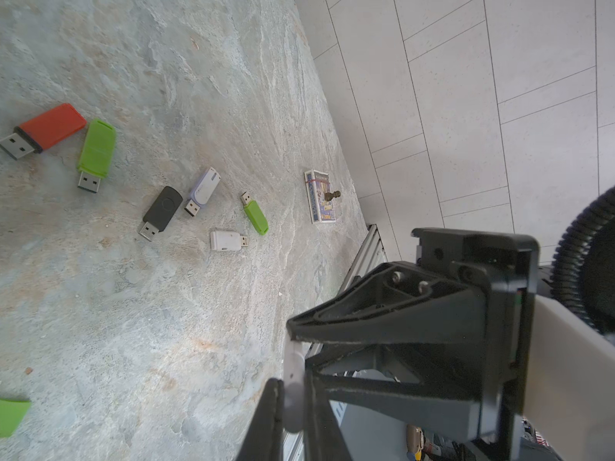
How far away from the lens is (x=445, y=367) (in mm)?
120

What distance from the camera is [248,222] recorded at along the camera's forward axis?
0.321m

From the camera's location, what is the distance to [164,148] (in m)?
0.245

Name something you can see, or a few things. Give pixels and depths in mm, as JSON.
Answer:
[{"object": "small printed box", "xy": [320, 198], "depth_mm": 450}, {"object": "large green drive", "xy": [96, 153], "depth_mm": 189}, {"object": "small green drive", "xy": [255, 216], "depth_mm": 324}, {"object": "black drive", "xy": [160, 211], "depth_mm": 225}, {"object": "stubby white drive", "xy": [226, 239], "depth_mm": 281}, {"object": "pale cover", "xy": [293, 404], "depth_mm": 80}]

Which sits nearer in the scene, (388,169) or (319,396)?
(319,396)

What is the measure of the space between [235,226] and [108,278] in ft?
0.450

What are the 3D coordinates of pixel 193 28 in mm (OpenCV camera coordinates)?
(-132, -218, 303)

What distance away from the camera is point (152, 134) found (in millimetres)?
237

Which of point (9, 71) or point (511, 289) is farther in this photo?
point (9, 71)

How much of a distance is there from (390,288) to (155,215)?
20.0 centimetres

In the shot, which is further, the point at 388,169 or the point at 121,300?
the point at 388,169

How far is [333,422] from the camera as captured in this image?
0.223 ft

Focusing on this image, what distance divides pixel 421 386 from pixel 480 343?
30mm

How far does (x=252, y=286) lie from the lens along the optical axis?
307 mm

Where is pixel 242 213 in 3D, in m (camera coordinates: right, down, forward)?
(-0.081, -0.019, 0.316)

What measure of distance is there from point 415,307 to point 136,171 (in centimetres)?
23.5

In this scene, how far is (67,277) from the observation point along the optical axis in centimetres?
16.7

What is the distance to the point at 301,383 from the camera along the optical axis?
8.6 cm
